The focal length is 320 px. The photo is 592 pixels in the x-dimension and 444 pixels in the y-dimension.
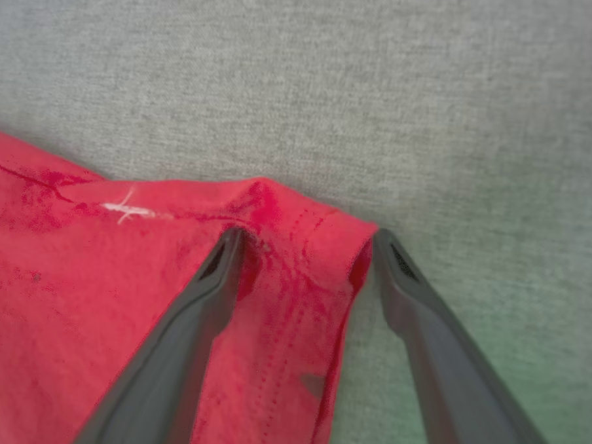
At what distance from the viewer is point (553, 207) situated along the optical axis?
3.24 inches

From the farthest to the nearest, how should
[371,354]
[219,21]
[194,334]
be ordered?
[219,21] > [371,354] > [194,334]

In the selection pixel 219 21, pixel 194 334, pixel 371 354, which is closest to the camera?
pixel 194 334

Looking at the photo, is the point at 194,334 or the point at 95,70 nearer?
the point at 194,334

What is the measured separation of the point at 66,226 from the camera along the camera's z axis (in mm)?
120

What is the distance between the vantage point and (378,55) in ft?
0.318

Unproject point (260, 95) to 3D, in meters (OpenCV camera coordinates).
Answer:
(-0.012, -0.042, 0.105)

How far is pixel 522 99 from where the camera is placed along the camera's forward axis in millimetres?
86

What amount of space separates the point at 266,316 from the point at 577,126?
0.337 feet

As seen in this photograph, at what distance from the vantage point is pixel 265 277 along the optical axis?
99 mm

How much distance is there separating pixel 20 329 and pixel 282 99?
0.435 ft

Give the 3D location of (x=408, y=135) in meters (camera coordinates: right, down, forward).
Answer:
(0.033, -0.026, 0.093)

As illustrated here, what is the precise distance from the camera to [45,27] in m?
0.137

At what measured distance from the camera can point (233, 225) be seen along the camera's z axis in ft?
0.334

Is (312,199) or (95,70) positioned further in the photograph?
(95,70)

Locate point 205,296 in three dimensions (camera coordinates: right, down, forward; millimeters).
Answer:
(-22, 18, 79)

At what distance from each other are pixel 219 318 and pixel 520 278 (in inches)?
3.15

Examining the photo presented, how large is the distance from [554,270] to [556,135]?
3.6cm

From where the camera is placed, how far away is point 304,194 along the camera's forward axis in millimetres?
99

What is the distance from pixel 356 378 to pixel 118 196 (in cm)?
9.9

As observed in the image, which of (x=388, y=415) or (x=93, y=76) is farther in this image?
(x=93, y=76)

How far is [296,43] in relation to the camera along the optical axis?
0.104 m

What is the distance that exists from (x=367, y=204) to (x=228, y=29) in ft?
0.261
